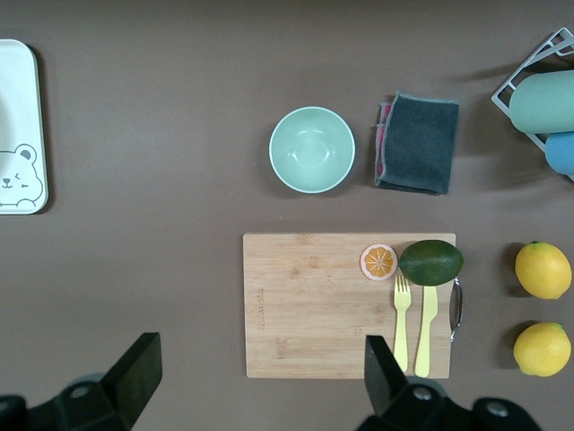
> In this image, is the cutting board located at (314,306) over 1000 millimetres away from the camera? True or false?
false
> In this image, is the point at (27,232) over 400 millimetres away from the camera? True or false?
true
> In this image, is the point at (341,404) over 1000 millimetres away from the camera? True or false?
false
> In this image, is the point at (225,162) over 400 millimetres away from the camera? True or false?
true
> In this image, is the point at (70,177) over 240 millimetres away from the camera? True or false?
true
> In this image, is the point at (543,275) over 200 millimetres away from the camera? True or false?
true
